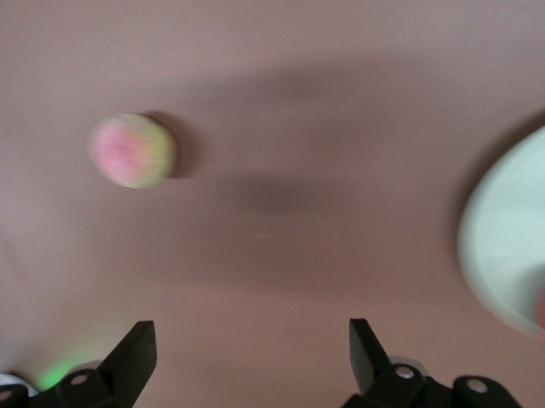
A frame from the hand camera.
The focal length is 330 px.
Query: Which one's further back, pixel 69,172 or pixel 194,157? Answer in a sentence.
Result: Pixel 69,172 is more distant.
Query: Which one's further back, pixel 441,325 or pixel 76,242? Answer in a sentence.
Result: Pixel 76,242 is more distant.
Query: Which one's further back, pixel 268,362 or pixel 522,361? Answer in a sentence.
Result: Pixel 268,362 is more distant.
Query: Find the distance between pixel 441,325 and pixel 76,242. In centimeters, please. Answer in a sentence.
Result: They're about 52.7 centimetres apart.
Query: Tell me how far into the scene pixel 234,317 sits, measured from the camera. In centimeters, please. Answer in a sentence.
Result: That's 46.8 centimetres.
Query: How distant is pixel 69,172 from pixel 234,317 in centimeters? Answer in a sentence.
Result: I'd say 30.9 centimetres.
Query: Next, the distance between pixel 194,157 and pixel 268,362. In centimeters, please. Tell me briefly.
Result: Roughly 31.9 centimetres.
